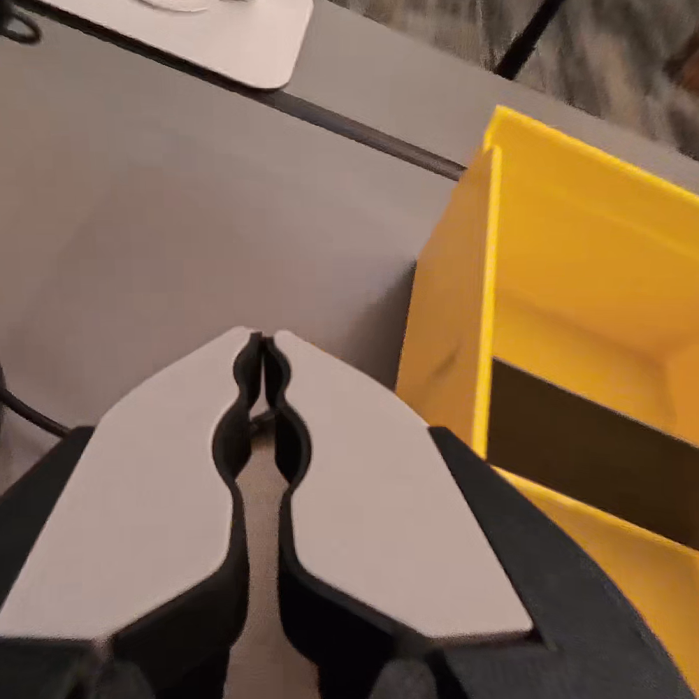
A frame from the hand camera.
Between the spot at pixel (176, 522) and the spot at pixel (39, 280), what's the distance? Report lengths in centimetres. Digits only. 23.2
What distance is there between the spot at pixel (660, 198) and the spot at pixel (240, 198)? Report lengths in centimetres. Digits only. 22.9
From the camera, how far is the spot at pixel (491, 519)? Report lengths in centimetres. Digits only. 8.2
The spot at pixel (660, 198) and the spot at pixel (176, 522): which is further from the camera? spot at pixel (660, 198)
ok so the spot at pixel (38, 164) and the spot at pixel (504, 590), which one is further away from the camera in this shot spot at pixel (38, 164)
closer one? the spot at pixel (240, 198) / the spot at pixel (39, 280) spot at pixel (39, 280)
